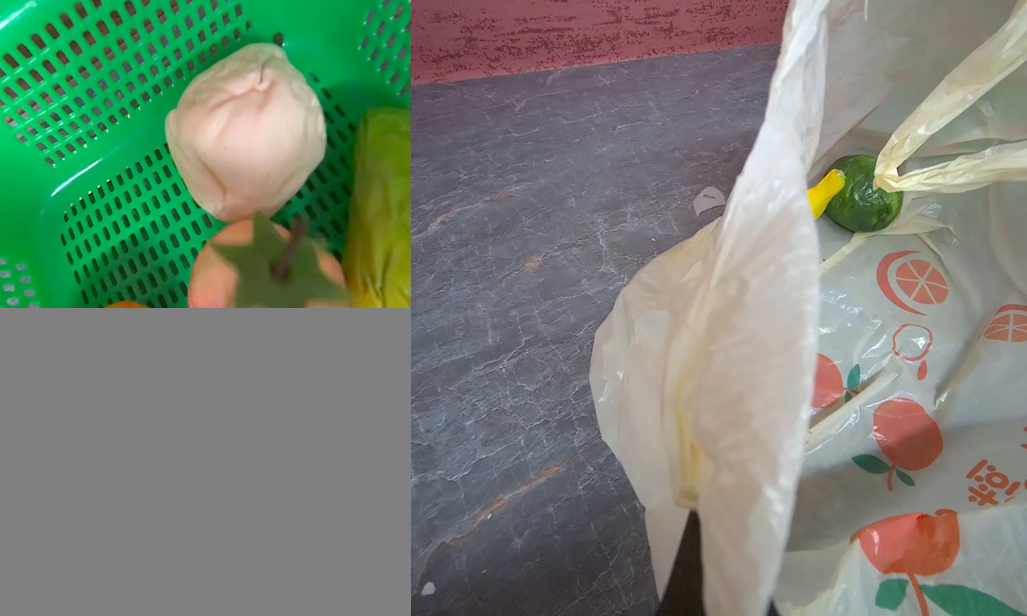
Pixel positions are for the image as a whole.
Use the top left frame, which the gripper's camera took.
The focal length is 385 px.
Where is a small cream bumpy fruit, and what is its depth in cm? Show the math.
Pixel: (246, 131)
Edge pixels: (183, 179), (314, 92)
Size in pixels = sqrt((314 - 183)^2 + (179 - 92)^2) = 157 px
Real size ≈ 6.2 cm
Distance from the camera = focal length * real size / size in pixels = 385 * 6.2 / 157 = 15.2 cm
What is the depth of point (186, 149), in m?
0.16
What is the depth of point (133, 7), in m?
0.17
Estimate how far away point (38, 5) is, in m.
0.15
